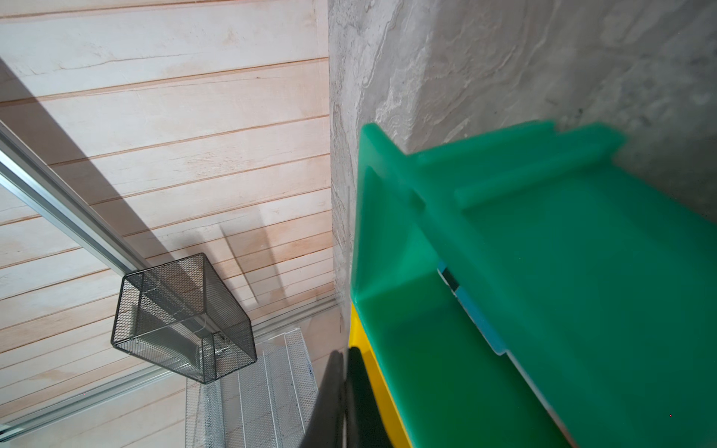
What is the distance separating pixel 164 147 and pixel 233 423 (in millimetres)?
616

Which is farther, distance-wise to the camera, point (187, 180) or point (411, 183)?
point (187, 180)

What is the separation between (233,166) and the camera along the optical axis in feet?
1.321

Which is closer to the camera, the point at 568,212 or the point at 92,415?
the point at 568,212

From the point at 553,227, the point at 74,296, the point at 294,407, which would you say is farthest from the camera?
the point at 294,407

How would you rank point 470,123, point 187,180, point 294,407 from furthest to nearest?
point 294,407, point 187,180, point 470,123

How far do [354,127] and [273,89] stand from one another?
134mm

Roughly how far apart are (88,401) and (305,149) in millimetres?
877

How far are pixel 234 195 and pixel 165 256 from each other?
19.1 centimetres

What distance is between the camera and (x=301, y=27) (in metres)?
0.301

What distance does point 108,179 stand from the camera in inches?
13.95

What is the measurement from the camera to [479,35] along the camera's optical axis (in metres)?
0.118

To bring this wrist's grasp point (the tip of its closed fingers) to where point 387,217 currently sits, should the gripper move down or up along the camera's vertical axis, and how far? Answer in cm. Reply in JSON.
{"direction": "up", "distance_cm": 5.2}

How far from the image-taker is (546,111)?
100 mm

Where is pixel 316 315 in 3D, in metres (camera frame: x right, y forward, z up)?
(-0.092, 0.822, -0.289)

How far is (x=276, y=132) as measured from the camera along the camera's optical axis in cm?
38.4

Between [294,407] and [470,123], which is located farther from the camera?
[294,407]

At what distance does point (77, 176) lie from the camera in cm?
33.8

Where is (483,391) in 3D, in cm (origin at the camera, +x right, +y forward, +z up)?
(7.3, 13.0, -8.3)

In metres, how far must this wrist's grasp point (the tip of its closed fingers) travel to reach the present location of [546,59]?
0.133

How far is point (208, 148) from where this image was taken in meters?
0.369

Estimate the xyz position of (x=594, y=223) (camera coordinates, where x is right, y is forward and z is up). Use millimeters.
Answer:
(63, 63, -1)

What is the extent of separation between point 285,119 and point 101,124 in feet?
0.733

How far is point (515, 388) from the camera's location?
0.130 meters

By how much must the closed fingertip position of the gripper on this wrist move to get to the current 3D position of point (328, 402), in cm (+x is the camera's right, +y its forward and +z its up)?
(-0.5, -2.7, 0.5)

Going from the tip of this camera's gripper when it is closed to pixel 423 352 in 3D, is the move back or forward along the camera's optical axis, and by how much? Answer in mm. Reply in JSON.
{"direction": "forward", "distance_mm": 48}

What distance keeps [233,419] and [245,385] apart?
6.8 cm
